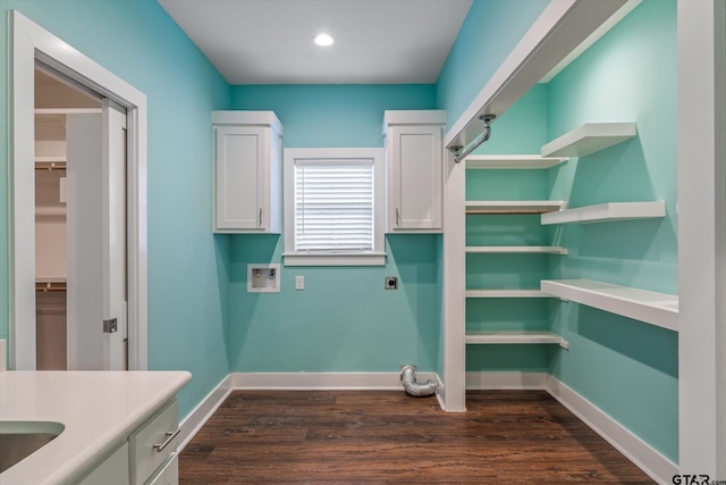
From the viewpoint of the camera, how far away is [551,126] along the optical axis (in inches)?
129

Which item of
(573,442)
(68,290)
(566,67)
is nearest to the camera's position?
(68,290)

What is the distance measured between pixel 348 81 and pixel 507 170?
65.2 inches

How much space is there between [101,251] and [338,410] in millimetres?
2025

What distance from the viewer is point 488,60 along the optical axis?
197 cm

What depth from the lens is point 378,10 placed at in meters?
2.35

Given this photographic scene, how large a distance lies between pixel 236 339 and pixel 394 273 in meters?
1.59

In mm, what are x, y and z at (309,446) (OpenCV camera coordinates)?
(-355, 1345, 2453)

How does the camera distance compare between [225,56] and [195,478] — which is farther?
[225,56]

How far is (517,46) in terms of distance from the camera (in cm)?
152

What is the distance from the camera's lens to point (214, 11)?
2.34m

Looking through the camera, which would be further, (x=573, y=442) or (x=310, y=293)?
(x=310, y=293)

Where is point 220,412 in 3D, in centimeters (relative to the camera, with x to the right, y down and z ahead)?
(-113, 135, 296)

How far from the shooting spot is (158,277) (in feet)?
7.36

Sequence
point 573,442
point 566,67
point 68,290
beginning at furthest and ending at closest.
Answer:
point 566,67, point 573,442, point 68,290

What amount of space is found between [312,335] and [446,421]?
1.38 metres

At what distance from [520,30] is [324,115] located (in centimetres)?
217

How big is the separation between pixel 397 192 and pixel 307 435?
1.94 metres

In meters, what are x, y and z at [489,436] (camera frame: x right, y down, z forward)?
(0.87, 1.34, 2.57)

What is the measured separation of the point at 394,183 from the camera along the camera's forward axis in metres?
3.09

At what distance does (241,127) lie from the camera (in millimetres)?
3105

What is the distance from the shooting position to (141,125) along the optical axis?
6.79 ft

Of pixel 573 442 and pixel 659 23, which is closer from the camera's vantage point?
pixel 659 23
